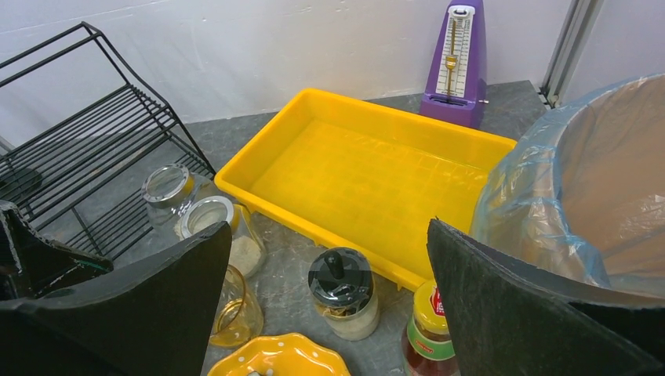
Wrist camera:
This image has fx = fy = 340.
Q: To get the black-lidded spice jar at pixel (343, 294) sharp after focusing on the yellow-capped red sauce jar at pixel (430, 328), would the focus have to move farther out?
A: yes
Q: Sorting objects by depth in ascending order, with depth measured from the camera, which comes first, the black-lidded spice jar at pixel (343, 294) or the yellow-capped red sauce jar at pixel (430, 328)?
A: the yellow-capped red sauce jar
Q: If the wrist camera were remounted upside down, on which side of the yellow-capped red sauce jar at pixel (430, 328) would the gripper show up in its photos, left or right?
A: right
